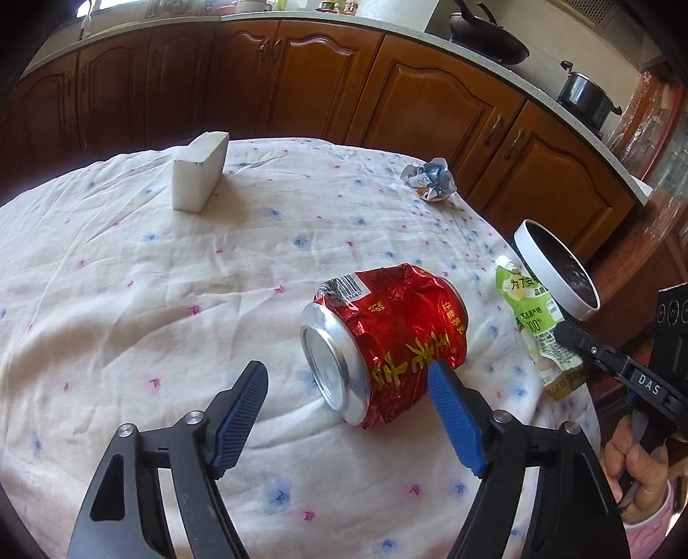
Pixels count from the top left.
the crumpled paper ball at column 430, row 179 distance from viewpoint: 13 inches.
distance from camera to point column 369, row 290: 6 inches.
white foam block pixel: column 200, row 172
crushed red can position in the image: column 387, row 344
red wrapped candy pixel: Not in frame.
